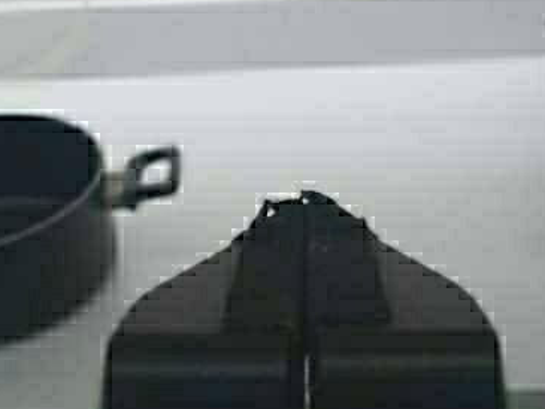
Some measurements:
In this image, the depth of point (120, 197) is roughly 77.4 cm.
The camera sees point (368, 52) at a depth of 109.7 cm.
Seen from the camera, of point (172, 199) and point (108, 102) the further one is point (108, 102).
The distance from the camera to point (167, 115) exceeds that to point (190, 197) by 13.8 cm.
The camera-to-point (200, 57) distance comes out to 111.1 cm.
